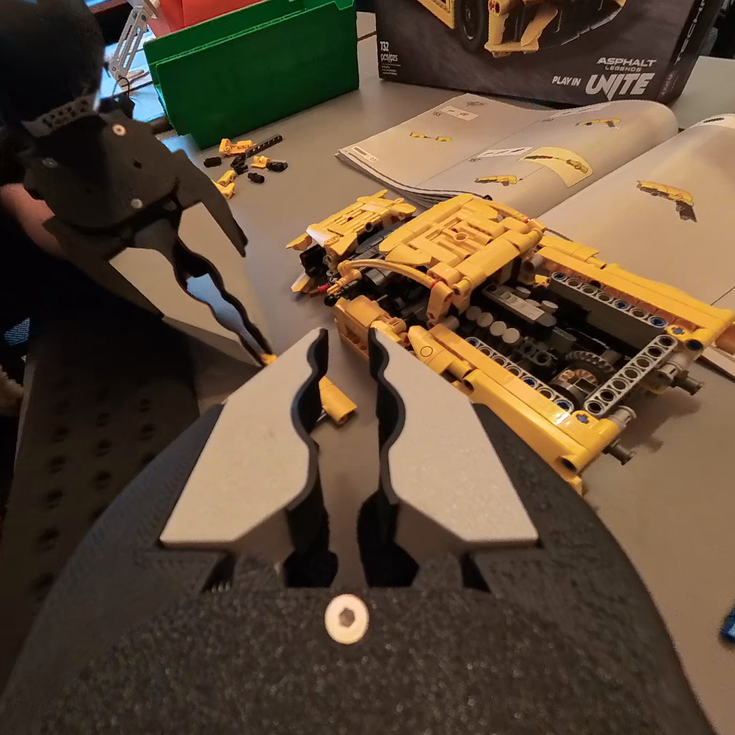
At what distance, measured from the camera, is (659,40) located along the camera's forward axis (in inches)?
12.70

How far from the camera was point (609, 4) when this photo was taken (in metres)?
0.332

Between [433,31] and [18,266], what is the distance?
1.729ft

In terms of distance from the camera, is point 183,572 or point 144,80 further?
point 144,80

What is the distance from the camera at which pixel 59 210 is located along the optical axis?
0.184 metres

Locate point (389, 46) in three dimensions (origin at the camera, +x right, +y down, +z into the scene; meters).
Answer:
(0.029, -0.455, 0.516)

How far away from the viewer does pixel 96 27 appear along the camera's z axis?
0.131 m

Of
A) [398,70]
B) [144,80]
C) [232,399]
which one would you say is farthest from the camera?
[144,80]

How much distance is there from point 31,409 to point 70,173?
0.472 feet

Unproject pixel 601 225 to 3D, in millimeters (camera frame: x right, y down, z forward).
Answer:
(150, -91, 239)

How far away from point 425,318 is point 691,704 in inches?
6.83

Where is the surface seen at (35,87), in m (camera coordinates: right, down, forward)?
(-0.125, -0.106, 0.131)

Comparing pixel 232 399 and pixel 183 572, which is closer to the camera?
pixel 183 572

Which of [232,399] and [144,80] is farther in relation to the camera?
[144,80]

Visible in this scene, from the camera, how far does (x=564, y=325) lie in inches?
8.02

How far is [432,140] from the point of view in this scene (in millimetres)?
402

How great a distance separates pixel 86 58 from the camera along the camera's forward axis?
0.435 ft

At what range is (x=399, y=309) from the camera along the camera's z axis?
222 millimetres

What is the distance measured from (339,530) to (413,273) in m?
0.130

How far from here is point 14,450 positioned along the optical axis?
25.7 centimetres

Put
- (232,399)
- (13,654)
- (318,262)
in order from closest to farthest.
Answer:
1. (232,399)
2. (13,654)
3. (318,262)

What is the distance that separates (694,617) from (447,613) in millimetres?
152
